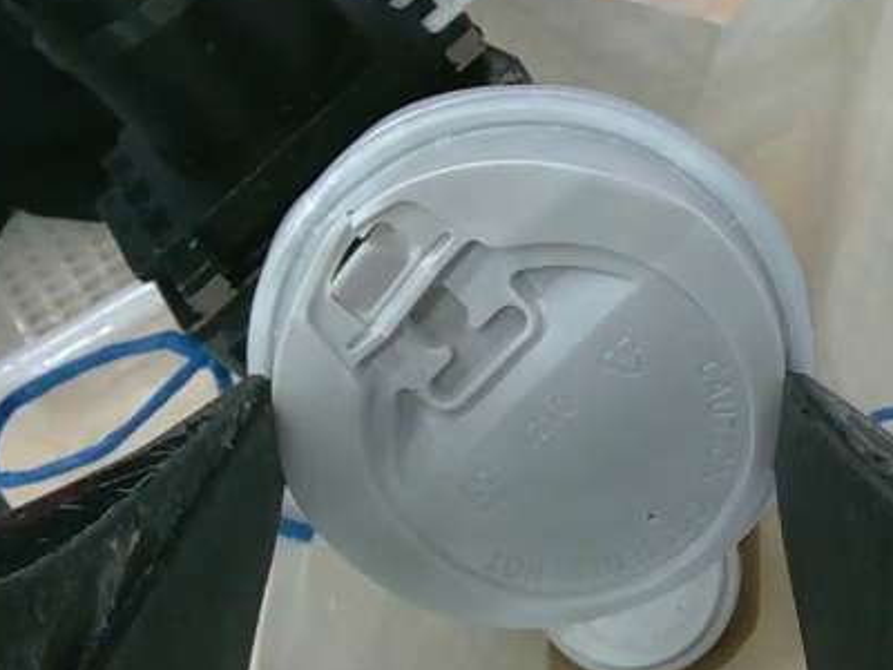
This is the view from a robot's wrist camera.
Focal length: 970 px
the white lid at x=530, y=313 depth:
0.137m
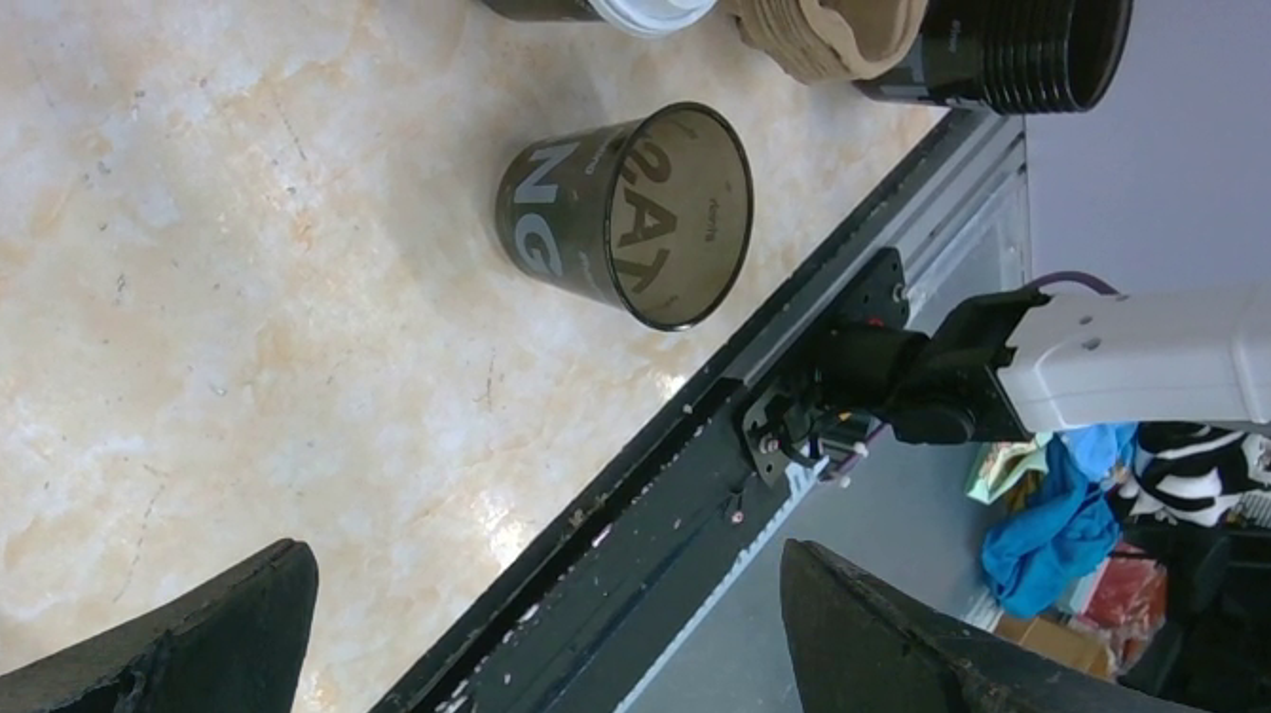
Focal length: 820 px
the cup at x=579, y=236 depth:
0.323m
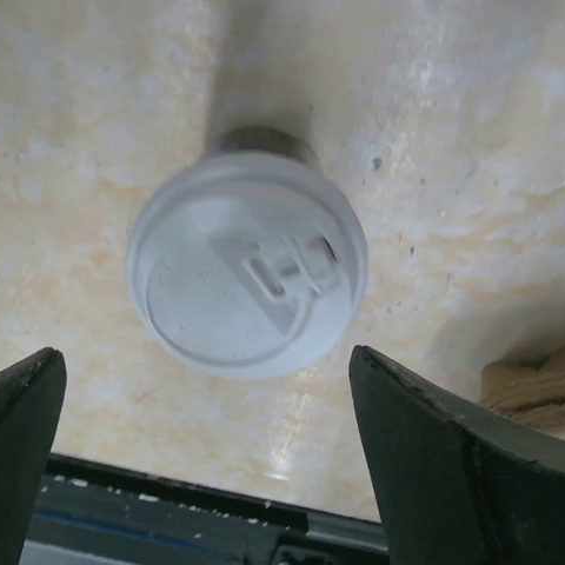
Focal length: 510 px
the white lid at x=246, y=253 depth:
0.171m
